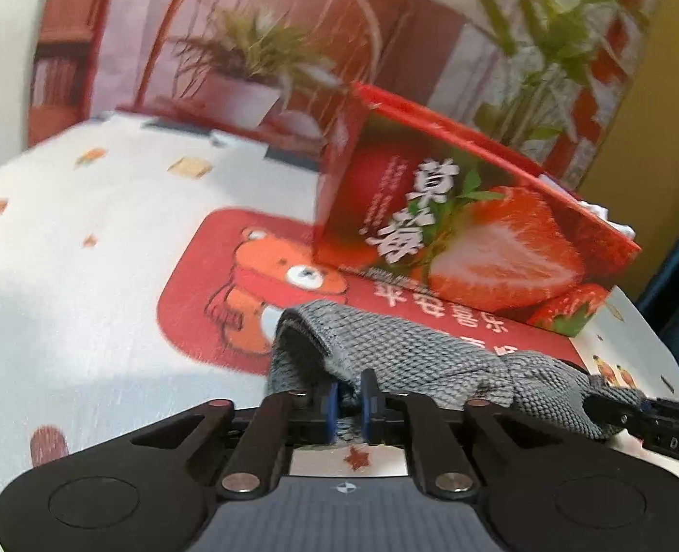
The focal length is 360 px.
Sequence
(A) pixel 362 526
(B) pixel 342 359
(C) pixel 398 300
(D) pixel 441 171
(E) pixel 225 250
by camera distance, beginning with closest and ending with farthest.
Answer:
(A) pixel 362 526, (B) pixel 342 359, (D) pixel 441 171, (E) pixel 225 250, (C) pixel 398 300

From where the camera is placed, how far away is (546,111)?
0.581 meters

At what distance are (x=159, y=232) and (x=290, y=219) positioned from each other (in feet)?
0.409

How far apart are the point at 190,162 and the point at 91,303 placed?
23.8cm

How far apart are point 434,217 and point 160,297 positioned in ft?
0.642

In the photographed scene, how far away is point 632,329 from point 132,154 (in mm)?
761

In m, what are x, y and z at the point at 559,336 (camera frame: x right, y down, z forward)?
(0.238, 0.064, 0.334)

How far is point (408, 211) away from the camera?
25.5 centimetres

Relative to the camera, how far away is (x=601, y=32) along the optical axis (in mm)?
455

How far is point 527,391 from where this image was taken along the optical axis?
6.40 inches

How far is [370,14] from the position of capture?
0.494 m

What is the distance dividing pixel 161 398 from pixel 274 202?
237 mm

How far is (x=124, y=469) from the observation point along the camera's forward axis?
0.178ft

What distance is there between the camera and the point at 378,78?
1.858 ft

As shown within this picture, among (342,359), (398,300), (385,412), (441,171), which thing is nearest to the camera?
(385,412)

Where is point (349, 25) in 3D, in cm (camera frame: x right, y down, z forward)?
(1.4, -42.7, 50.6)

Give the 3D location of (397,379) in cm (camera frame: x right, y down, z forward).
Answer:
(2.4, 4.2, 14.2)

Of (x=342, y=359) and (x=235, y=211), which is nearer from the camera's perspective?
(x=342, y=359)

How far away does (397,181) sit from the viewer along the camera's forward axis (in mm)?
242

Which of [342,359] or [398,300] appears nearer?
[342,359]

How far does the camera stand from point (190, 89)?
22.07 inches

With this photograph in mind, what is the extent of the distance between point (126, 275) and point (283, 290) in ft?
0.354

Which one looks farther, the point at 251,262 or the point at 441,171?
the point at 251,262
